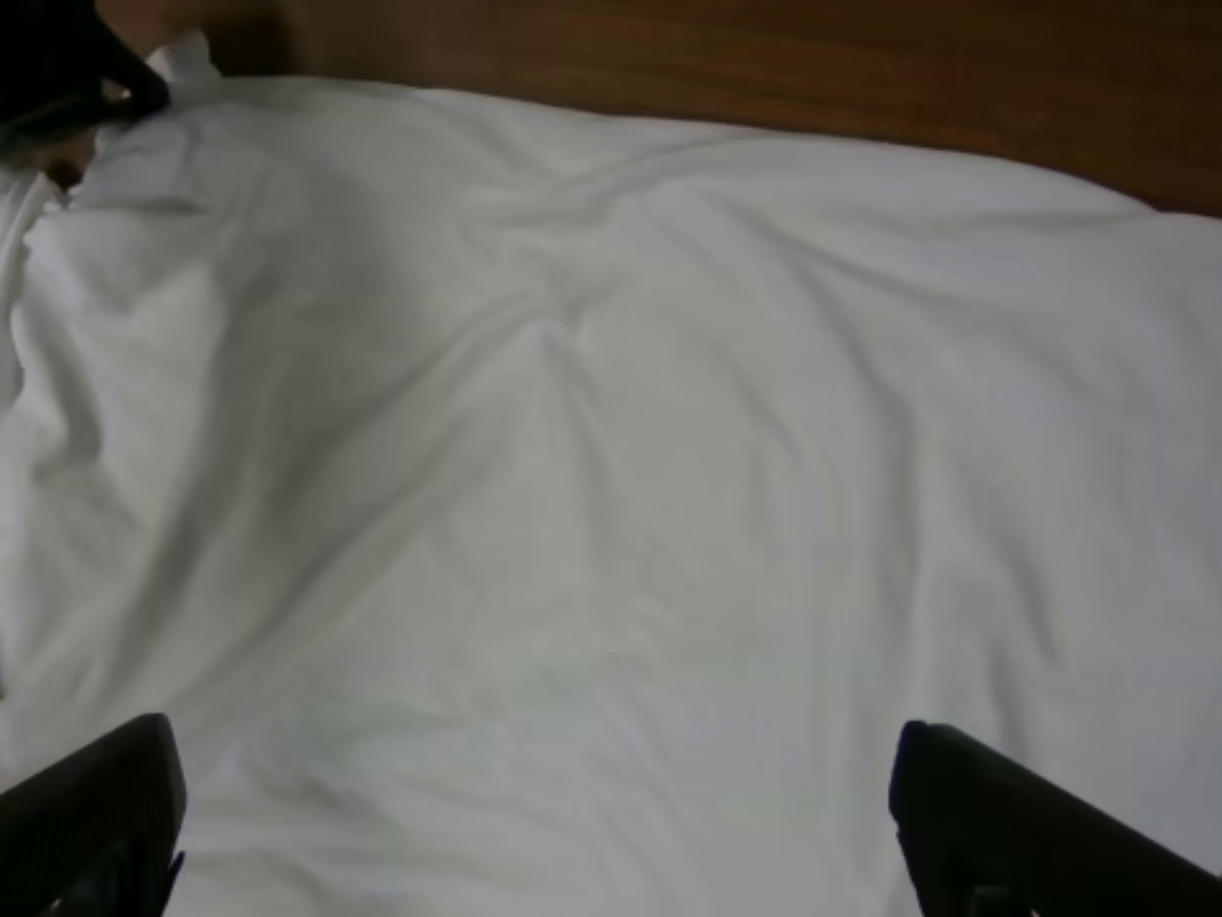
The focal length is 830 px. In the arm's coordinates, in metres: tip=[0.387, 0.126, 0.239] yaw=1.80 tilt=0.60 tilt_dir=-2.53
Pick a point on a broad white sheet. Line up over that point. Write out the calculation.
Broad white sheet: at (548, 457)
Spot straight below the gripper: (709, 614)
Error right in the picture ≈ -0.069 m
Error up in the picture ≈ 0.065 m
Picture right, in the arm's axes = (cos(yaw), sin(yaw)) = (cos(1.80), sin(1.80)) = (-0.227, 0.974)
Picture up, in the arm's axes = (-sin(yaw), cos(yaw)) = (-0.974, -0.227)
Move = error right × picture right + error up × picture up = -0.069 × (-0.227, 0.974) + 0.065 × (-0.974, -0.227) = (-0.048, -0.082) m
Target = tip + move = (0.387, 0.126) + (-0.048, -0.082) = (0.339, 0.044) m
Distance to move = √((-0.048)² + (-0.082)²) = 0.095 m
Already lined up (within 0.02 m)? 0.095 ≥ 0.02, so no
